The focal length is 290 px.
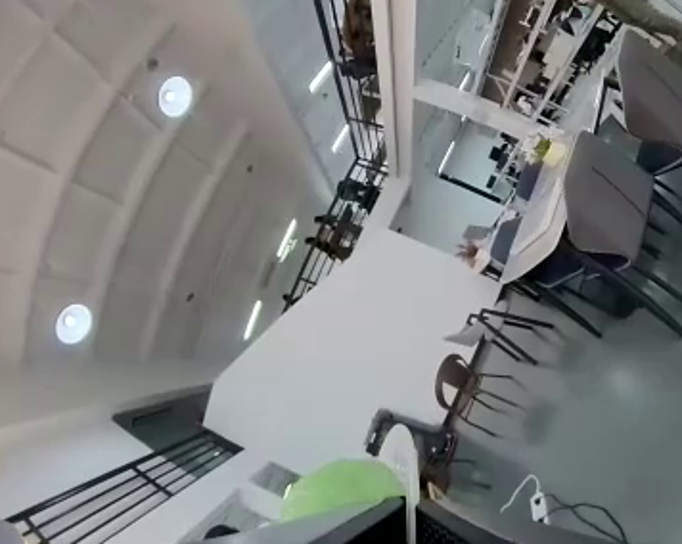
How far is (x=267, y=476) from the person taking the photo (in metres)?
3.68

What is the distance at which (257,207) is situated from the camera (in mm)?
7768

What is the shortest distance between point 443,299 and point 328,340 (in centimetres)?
174.1

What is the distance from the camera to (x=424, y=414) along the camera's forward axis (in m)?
3.45

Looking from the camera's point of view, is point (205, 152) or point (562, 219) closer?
point (562, 219)

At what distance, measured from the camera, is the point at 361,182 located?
21.678 ft

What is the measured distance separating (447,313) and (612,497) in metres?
3.24

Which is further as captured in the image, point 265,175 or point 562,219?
point 265,175

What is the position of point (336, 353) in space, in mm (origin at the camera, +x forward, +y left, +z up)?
(4008, 92, -1134)

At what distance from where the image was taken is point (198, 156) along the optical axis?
5880 mm

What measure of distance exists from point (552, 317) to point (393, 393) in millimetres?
2371

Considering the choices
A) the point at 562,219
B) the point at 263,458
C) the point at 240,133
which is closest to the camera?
the point at 562,219

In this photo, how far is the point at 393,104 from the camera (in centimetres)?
429.6

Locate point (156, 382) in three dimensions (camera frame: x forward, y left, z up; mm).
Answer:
(5223, 3788, -1921)

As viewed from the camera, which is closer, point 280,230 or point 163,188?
point 163,188

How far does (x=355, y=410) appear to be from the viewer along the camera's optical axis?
371.2cm

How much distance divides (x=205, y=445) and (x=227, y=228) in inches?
189.58

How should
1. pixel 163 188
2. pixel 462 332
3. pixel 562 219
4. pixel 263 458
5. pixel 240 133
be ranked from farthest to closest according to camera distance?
pixel 240 133 → pixel 163 188 → pixel 263 458 → pixel 462 332 → pixel 562 219

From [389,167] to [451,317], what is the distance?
3.56 m

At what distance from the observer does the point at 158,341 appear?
6061 mm

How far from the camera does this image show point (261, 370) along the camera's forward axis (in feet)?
13.92

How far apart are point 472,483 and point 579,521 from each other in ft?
4.80

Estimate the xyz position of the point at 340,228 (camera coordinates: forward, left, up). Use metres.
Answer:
(6.503, 0.031, 0.934)
